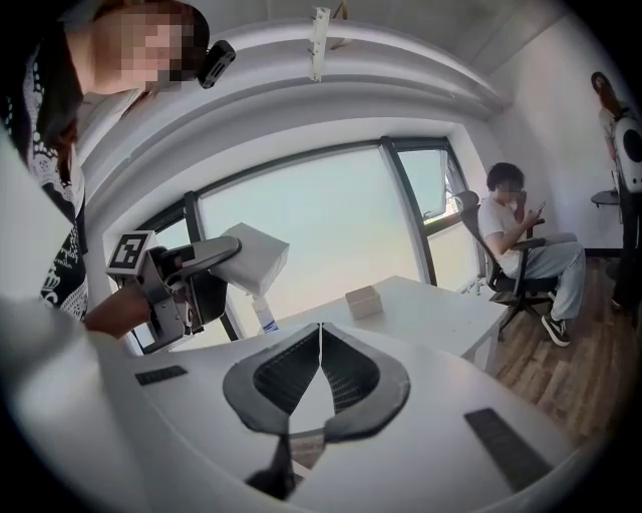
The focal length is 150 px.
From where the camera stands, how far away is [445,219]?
3.830 feet

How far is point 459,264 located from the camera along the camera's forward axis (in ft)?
4.143

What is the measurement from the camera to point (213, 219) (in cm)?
100.5

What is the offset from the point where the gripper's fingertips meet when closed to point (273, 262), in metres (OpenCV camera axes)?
(-0.063, -0.041, 0.102)

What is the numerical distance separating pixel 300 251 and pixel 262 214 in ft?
1.290

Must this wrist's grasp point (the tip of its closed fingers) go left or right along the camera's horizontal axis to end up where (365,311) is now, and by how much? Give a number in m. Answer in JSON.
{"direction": "right", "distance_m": 0.160}

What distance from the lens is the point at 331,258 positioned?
111.1 cm

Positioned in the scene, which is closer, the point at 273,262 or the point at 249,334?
the point at 273,262

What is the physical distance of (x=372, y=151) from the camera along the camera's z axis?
1.145m

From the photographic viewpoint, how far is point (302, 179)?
1082 millimetres

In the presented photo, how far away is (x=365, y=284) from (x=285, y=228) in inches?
29.00

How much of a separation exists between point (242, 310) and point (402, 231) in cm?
142.4

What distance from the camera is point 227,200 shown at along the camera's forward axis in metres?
1.017

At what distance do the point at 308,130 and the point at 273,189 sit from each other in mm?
482

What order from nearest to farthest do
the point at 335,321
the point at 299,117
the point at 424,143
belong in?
1. the point at 335,321
2. the point at 299,117
3. the point at 424,143

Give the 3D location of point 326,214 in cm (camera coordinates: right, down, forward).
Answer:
(2.7, -28.6, 110.4)

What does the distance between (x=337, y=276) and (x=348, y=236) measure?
304 millimetres

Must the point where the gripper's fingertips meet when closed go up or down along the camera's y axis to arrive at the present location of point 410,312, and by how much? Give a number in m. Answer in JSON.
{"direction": "down", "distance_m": 0.136}

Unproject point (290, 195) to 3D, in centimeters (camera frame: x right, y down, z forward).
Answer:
(-24.1, -42.8, 107.3)

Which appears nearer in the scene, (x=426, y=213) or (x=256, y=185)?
(x=256, y=185)

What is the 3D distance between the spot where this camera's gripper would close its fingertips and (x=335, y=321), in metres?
0.495

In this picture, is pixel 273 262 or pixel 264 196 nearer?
pixel 273 262

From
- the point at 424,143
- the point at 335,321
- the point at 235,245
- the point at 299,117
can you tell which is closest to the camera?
the point at 235,245

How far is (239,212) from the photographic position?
3.380 ft

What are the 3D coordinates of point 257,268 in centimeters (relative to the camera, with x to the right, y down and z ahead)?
(-8.8, 2.0, 19.4)

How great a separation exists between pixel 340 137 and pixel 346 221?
641mm

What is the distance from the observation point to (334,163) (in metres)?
1.109
